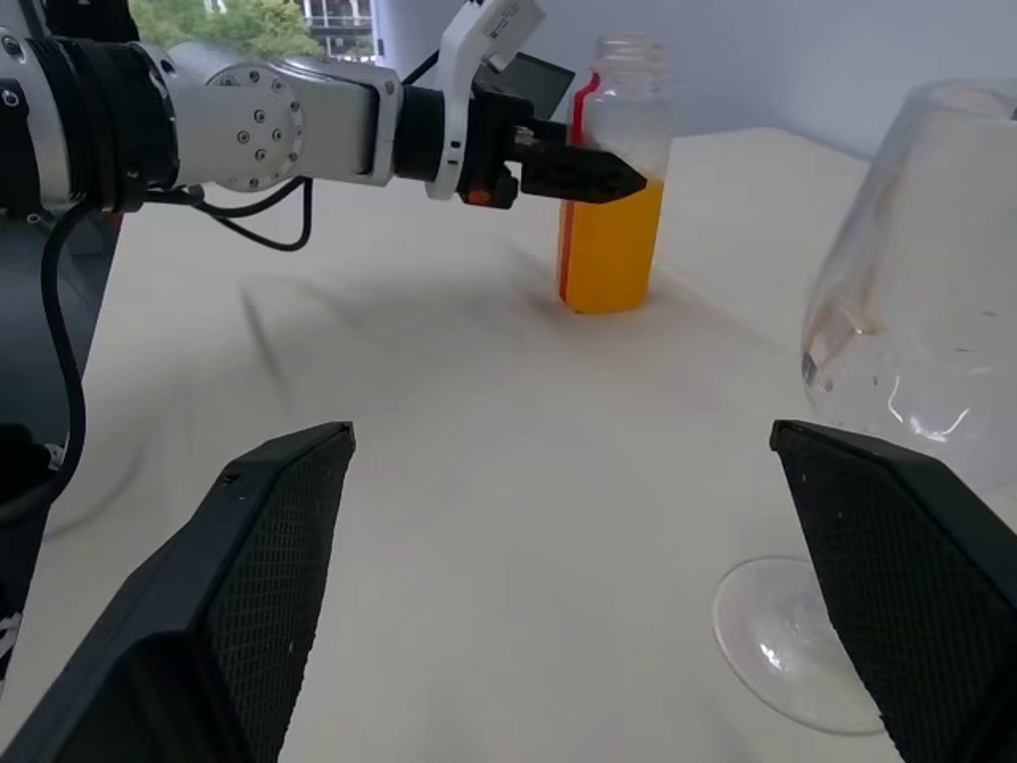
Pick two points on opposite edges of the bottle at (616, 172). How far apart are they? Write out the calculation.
True span ≈ 16.4 cm
Endpoints: (604, 312), (628, 37)
Apparent span = √((628 − 604)² + (312 − 37)²) = 276 px
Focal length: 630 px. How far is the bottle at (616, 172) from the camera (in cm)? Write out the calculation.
Distance = focal length × true span / apparent span = 630 × 16.4 / 276 = 37.4 cm
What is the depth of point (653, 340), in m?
0.396
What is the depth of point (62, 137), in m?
0.256
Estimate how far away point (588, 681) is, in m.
0.212
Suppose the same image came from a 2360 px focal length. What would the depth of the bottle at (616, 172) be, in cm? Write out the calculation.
Distance = focal length × true span / apparent span = 2360 × 16.4 / 276 = 140.2 cm
